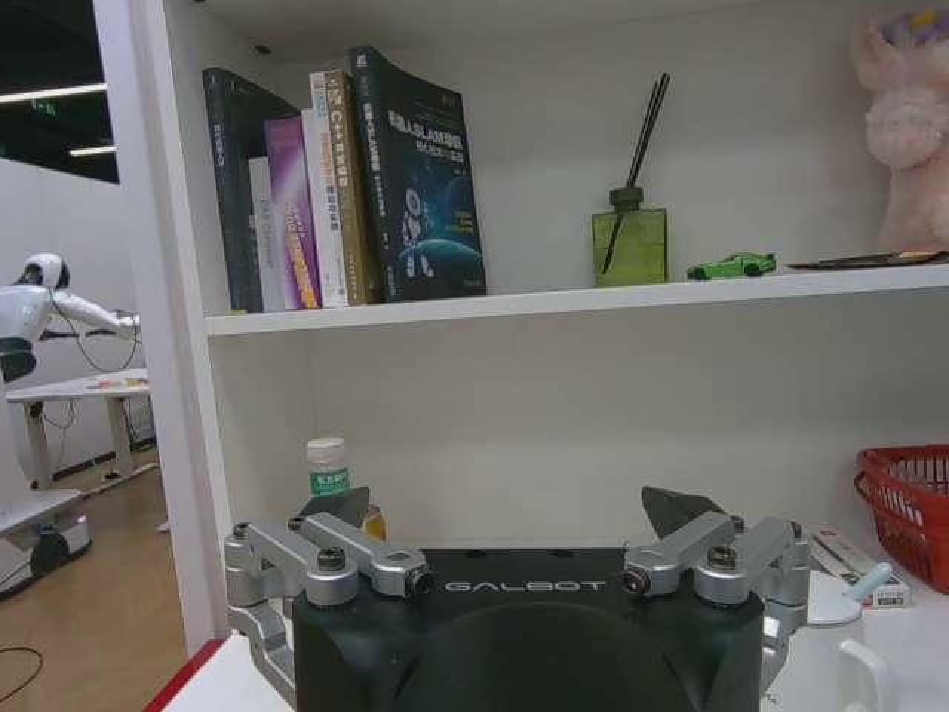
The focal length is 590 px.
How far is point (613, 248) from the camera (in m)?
0.714
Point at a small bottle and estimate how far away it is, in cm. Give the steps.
Position in the image: (630, 255)
Edges: (593, 236), (666, 236)
Size in the image = 666 − 593 = 73 px
True size ≈ 8.5 cm
Depth = focal length × true size ÷ size in the image = 590 × 8.5 ÷ 73 = 68.7 cm
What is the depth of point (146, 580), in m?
2.438
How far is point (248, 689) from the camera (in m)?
0.537
